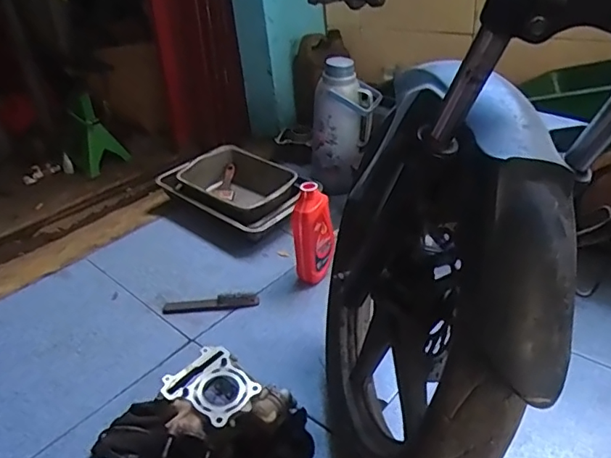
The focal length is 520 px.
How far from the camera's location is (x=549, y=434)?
810 millimetres

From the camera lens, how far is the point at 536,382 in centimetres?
41.2

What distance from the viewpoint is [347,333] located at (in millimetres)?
895

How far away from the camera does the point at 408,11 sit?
1656 mm

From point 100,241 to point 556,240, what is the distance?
1.194 m

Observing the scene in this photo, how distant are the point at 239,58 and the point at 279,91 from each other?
0.628 ft

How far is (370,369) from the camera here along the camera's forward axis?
80.4 centimetres

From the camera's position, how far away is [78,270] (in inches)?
49.11

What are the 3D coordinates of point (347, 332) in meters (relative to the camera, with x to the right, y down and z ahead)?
(0.072, 0.180, 0.895)

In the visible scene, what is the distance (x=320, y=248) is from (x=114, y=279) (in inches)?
19.65

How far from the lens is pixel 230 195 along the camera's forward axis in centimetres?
148.0

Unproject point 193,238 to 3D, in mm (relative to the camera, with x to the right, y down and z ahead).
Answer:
(-293, 26, 1360)

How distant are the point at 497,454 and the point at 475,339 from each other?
0.117m

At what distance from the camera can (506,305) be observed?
43.0cm

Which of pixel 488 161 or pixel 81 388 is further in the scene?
pixel 81 388

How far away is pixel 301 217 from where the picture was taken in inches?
43.03

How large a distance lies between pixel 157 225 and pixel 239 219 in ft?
0.827

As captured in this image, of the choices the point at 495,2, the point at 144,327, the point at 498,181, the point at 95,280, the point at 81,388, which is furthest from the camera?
the point at 95,280

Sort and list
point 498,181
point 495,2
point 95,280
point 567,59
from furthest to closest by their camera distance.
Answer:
point 567,59
point 95,280
point 498,181
point 495,2

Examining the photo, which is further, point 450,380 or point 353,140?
point 353,140

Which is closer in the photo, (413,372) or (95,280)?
(413,372)

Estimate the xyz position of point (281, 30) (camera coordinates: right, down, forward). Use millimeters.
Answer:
(-80, -656, 1720)

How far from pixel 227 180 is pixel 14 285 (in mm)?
611
